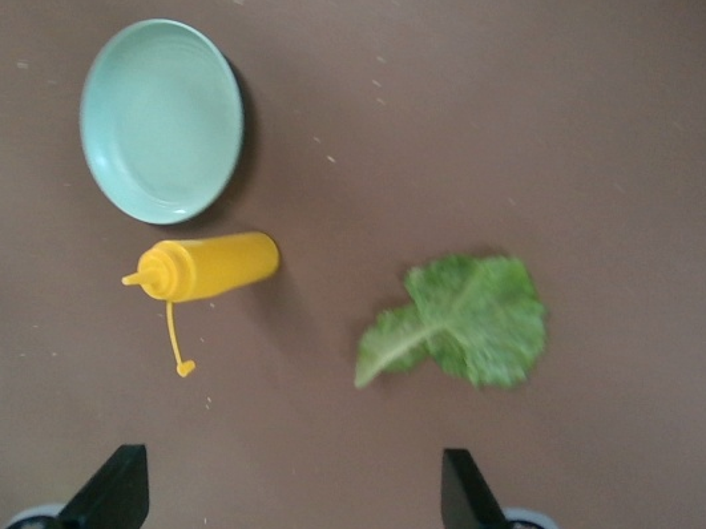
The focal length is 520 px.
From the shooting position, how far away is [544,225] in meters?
0.417

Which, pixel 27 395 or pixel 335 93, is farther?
pixel 27 395

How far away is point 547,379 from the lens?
43.0 cm

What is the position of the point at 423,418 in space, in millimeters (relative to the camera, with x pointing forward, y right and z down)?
(473, 64, 141)

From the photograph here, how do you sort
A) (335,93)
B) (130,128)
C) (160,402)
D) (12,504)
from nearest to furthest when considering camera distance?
(335,93), (130,128), (160,402), (12,504)

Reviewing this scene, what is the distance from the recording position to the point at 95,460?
633 millimetres

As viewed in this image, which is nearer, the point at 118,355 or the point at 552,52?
the point at 552,52

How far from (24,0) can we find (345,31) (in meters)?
0.406

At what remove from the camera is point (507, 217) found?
427mm

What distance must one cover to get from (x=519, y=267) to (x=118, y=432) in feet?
1.654

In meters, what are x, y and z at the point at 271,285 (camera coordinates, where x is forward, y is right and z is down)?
(0.511, -0.081, 0.021)

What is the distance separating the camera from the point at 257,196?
0.504 m

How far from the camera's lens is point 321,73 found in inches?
18.34

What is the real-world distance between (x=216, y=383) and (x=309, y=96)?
31.3 centimetres

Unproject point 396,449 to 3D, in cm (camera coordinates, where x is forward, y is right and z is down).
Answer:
(48.5, 4.1, 17.6)

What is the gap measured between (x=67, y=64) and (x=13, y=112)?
105mm

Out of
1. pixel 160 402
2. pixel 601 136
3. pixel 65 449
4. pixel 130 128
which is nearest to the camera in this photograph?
pixel 601 136

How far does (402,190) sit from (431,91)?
0.282 feet

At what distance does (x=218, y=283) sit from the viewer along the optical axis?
41.9cm

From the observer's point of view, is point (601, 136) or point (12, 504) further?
point (12, 504)

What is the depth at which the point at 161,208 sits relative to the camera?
0.531 meters

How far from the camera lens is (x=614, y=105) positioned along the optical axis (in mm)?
390

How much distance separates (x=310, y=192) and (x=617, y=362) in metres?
0.297
